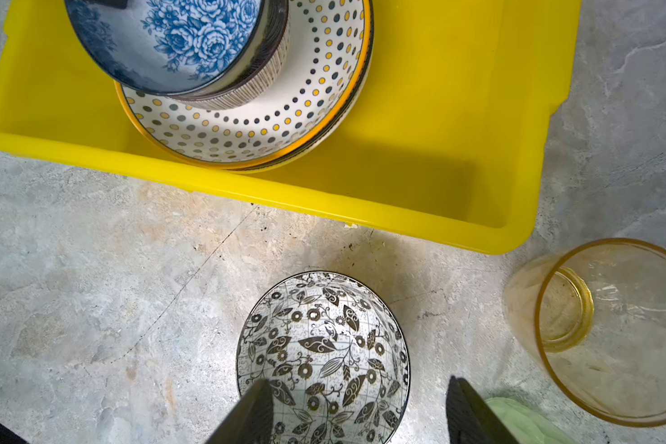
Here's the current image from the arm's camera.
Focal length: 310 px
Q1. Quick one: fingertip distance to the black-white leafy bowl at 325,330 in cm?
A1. Roughly 16.2 cm.

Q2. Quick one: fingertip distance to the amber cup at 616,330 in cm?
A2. Roughly 22.9 cm.

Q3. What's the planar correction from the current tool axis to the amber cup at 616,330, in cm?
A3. 19.0 cm right, 7.9 cm down.

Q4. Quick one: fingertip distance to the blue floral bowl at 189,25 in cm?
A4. Roughly 23.9 cm.

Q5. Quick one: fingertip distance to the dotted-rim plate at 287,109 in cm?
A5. Roughly 21.4 cm.

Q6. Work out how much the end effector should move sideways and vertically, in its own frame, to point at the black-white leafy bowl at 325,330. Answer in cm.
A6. 2.4 cm left, 10.0 cm down.

